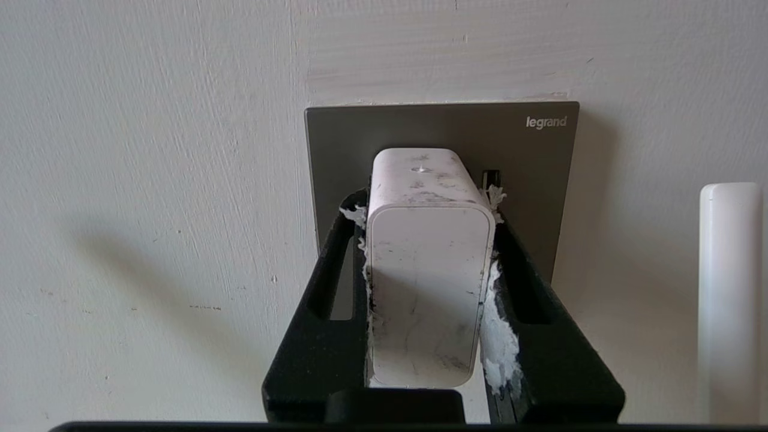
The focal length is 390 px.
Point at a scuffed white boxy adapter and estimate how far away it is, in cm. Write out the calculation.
Position in the image: (430, 225)
Edges: (368, 264), (488, 271)
Size in the image = sqrt((488 - 368)**2 + (271 - 264)**2) = 120 px
Actual size ~ 3.1 cm
Distance = focal length * actual size / size in the image = 390 * 3.1 / 120 = 10.1 cm
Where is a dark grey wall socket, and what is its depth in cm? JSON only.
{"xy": [510, 138], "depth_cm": 13.7}
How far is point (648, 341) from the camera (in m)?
0.173
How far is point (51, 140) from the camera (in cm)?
15.2
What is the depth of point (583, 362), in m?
0.075
